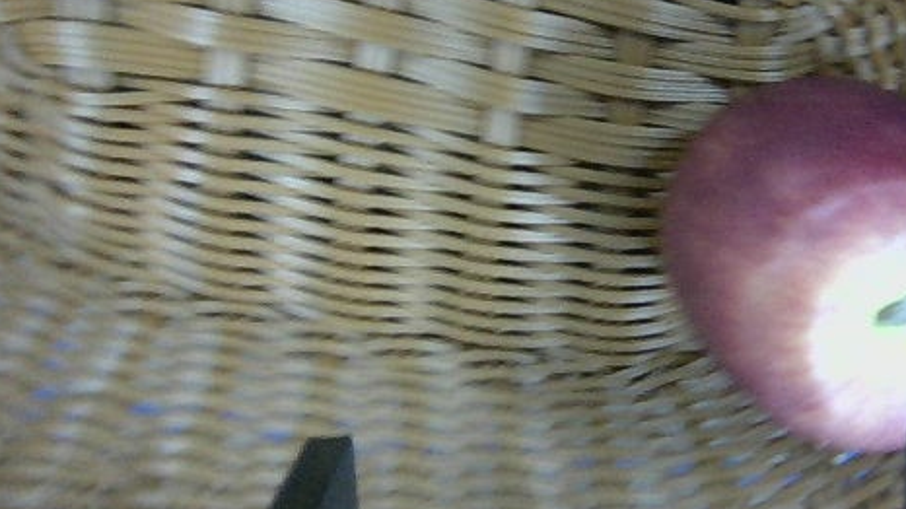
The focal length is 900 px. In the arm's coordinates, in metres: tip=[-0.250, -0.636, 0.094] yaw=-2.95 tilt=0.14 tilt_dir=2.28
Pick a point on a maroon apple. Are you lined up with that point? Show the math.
Maroon apple: pixel (862, 271)
Spot straight below the gripper: (580, 267)
Gap right in the picture ≈ 0.048 m
Gap up in the picture ≈ 0.025 m
Picture right, in the arm's axes = (cos(yaw), sin(yaw)) = (cos(-2.95), sin(-2.95)) = (-0.982, -0.190)
Picture up, in the arm's axes = (-sin(yaw), cos(yaw)) = (0.190, -0.982)
Move = gap right * picture right + gap up * picture up = 0.048 * (-0.982, -0.190) + 0.025 * (0.190, -0.982) = (-0.042, -0.034) m
Target = tip + move = (-0.250, -0.636) + (-0.042, -0.034) = (-0.292, -0.670) m
Distance to move = sqrt((-0.042)^2 + (-0.034)^2) = 0.054 m
Lined up (within 0.02 m)? 0.054 >= 0.02, so no
